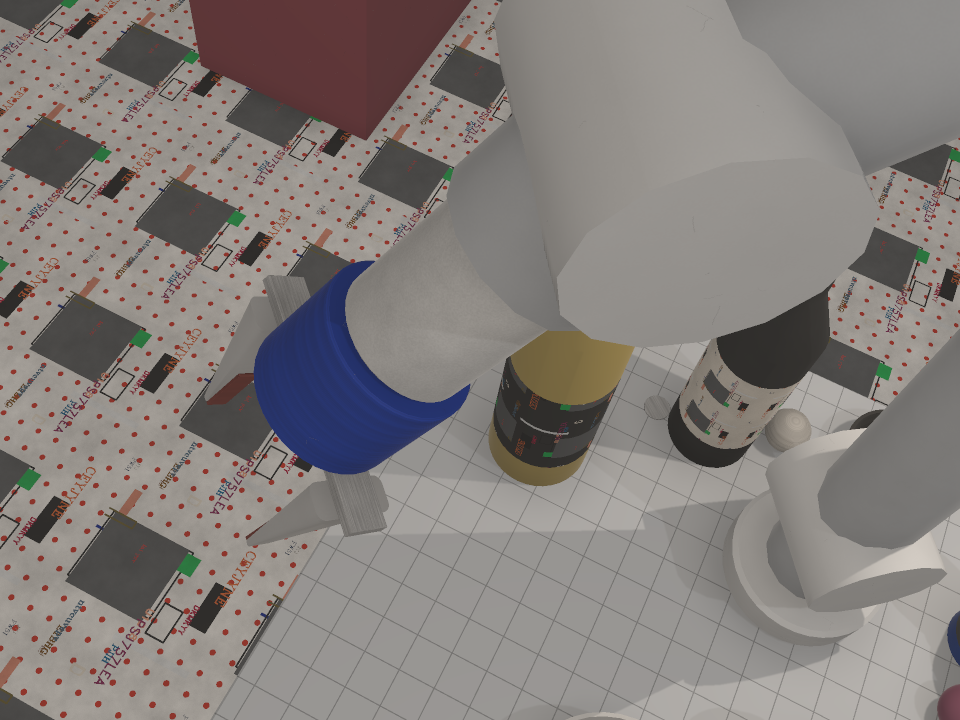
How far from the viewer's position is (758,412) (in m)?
0.83

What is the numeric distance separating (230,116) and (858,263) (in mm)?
1340

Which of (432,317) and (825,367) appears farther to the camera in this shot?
(825,367)

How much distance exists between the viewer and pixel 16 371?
1842 mm

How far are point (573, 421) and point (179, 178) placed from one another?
4.975ft

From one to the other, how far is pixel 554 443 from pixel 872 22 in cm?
56.0

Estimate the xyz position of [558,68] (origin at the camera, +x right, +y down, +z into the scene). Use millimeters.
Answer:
(24, -89, 316)

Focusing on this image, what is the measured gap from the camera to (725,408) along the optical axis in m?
0.83

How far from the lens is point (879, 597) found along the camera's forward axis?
0.78 metres

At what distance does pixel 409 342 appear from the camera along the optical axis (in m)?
0.39

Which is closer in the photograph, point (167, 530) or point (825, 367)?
point (167, 530)

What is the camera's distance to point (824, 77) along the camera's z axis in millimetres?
293

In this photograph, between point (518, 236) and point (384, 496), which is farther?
point (384, 496)

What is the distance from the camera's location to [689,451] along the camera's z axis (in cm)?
91.4

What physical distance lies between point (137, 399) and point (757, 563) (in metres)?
1.30

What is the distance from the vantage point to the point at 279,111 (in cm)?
219.5

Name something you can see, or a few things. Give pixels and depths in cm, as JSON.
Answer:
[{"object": "coin", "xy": [657, 407], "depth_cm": 94.5}, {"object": "bottle", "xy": [746, 383], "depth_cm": 79.4}]

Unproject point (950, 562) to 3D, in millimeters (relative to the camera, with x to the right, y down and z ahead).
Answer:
(407, 175, 900)
